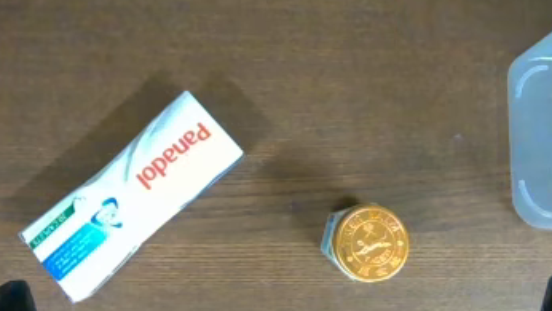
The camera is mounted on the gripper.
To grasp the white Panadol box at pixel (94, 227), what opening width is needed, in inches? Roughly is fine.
about 2 inches
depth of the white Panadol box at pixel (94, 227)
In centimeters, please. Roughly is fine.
about 28 centimeters
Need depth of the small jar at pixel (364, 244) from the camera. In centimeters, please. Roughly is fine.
about 27 centimeters
